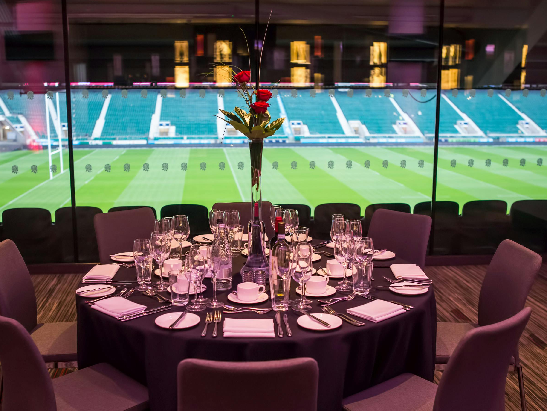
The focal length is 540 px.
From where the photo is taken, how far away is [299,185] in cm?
603

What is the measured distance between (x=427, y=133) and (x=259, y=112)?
12.6ft

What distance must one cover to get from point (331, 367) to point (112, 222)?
213cm

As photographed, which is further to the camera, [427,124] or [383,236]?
[427,124]

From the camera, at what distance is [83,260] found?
558cm

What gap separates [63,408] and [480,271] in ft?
15.5

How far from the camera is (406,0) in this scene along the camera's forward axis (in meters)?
5.67

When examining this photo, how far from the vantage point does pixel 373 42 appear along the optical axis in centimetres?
570

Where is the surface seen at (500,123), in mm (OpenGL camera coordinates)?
(2540, 922, -6148)

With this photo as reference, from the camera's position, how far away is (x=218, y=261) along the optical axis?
7.93 feet

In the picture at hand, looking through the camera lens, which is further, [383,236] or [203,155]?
[203,155]

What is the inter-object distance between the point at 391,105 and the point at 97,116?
3175mm

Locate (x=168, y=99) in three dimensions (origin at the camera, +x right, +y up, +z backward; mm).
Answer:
(-1125, 1137, -5713)

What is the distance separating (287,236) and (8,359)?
174 cm

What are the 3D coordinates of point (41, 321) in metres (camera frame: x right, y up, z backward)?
(-1.84, -0.92, -4.15)

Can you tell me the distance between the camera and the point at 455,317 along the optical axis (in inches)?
173

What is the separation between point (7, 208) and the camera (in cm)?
556

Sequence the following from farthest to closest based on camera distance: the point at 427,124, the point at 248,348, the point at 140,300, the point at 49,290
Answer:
the point at 427,124
the point at 49,290
the point at 140,300
the point at 248,348

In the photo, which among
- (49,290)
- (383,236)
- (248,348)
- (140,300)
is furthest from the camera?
(49,290)

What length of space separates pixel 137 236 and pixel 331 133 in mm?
2966

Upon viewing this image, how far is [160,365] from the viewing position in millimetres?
2093

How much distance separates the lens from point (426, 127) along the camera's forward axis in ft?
19.5

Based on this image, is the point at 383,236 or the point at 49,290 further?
the point at 49,290
